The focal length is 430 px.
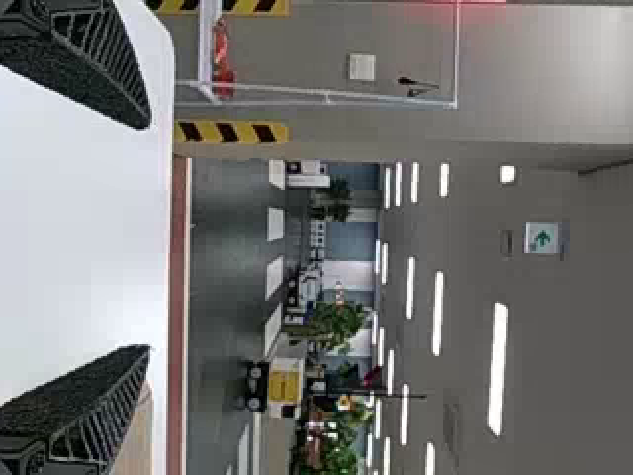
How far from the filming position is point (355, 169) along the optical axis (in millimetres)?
11050

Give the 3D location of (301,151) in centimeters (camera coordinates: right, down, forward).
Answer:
(-8.6, -49.9, 248.7)

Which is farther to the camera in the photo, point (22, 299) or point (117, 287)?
point (117, 287)

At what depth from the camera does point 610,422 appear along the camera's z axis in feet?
8.045

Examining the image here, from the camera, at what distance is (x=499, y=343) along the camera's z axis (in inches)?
158.89

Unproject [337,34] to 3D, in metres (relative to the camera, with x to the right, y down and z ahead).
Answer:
(0.103, -1.000, 2.099)

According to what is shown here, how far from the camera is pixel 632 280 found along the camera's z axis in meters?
2.315

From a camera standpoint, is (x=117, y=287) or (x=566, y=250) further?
(x=566, y=250)

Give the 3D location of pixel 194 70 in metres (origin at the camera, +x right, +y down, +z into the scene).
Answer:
(-0.602, -0.828, 2.114)

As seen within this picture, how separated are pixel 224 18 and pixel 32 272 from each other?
2087 millimetres

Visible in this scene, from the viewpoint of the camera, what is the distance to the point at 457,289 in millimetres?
5546

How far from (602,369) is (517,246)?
145.4cm

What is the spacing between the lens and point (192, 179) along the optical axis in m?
3.262

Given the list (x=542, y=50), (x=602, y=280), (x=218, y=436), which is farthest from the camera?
(x=218, y=436)

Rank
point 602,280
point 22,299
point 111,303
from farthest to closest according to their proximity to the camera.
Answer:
point 602,280
point 111,303
point 22,299

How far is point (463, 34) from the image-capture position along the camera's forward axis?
2.060 m

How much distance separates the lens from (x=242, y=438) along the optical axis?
5.254 metres

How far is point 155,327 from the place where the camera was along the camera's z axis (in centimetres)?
61.4

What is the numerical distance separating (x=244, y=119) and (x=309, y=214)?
898.7 cm

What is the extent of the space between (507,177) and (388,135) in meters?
2.369

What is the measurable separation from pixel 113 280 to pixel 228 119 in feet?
5.811

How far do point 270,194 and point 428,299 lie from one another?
3167 millimetres
